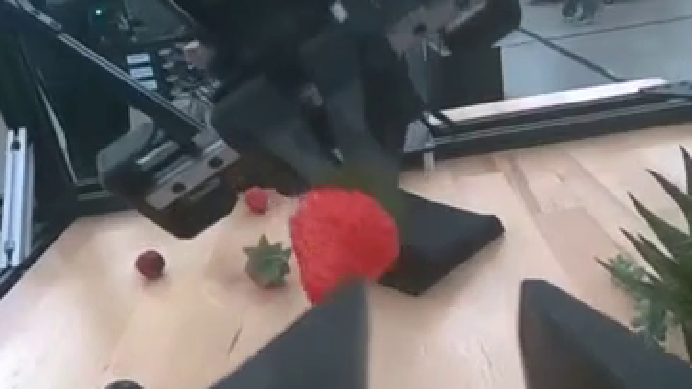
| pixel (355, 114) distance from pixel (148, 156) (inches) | 3.8 |
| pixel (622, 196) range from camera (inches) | 20.1 |
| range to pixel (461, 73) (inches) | 91.9 |
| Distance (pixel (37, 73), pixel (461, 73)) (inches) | 73.6 |
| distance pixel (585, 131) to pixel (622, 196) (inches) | 6.1 |
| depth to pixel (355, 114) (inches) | 8.8 |
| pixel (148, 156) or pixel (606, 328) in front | pixel (606, 328) |
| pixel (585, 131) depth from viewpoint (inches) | 25.6 |
